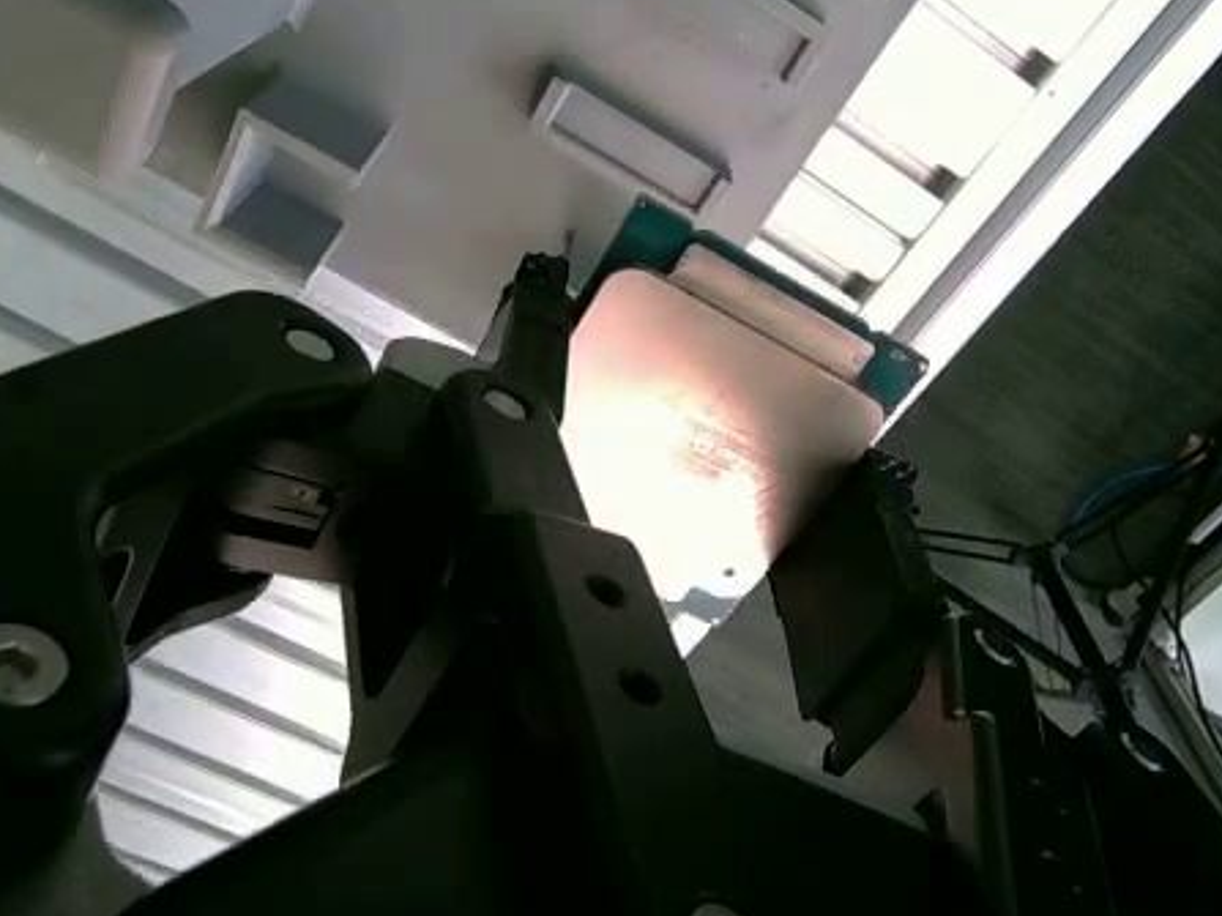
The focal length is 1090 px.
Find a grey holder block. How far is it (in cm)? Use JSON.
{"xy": [299, 151], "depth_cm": 27.7}
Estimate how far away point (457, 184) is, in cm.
32.0
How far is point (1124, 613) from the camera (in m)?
1.45
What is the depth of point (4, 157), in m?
0.33
